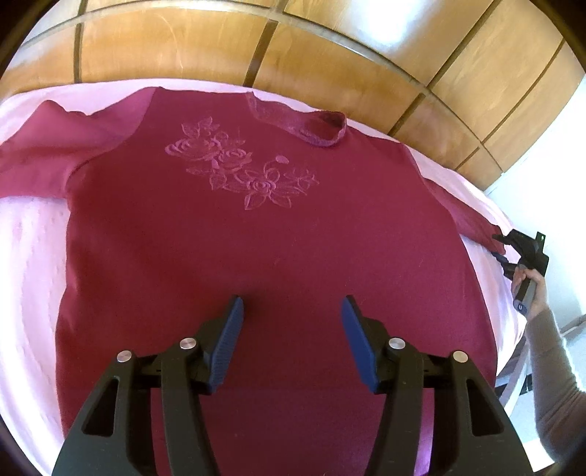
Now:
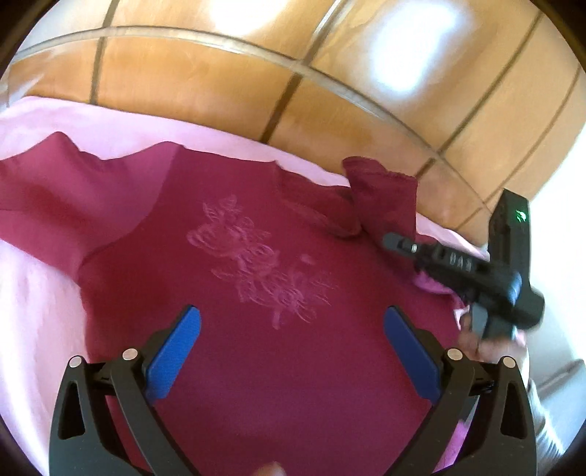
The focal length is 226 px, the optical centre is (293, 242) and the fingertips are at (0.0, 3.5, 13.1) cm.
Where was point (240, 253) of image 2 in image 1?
[214, 156]
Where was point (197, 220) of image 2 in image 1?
[175, 136]
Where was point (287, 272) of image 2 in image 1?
[261, 168]
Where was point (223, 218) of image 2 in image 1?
[199, 133]
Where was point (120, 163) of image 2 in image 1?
[105, 108]
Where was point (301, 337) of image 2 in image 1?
[275, 223]
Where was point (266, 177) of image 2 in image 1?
[243, 104]
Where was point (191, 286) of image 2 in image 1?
[169, 185]
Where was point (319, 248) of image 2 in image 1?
[296, 152]
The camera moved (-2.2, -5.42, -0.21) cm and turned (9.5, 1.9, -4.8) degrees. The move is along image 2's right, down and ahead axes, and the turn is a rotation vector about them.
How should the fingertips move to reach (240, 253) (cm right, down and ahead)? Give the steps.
Match in image 1: (214, 156)
Lens distortion: too large to triangulate
Estimated depth ≈ 17.3 cm
Right of the camera = (x − centre x) × depth ÷ focal length = (240 − 293) × 17.3 ÷ 226 = -4.1 cm
Down from the camera = (y − centre y) × depth ÷ focal length = (253 − 242) × 17.3 ÷ 226 = 0.8 cm
Offset = (right, down, depth) − fingertips = (-4.1, 0.8, 17.3) − (0.0, 3.5, 13.1) = (-4.1, -2.7, 4.2) cm
Would the fingertips close on that exact spot? no
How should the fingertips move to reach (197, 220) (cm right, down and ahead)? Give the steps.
Match in image 1: (175, 136)
Lens distortion: too large to triangulate
Estimated depth ≈ 17.2 cm
Right of the camera ≈ -7.8 cm
Down from the camera ≈ -1.8 cm
Offset = (right, down, depth) − fingertips = (-7.8, -1.8, 17.2) − (0.0, 3.5, 13.1) = (-7.8, -5.3, 4.1) cm
Would the fingertips close on that exact spot? no
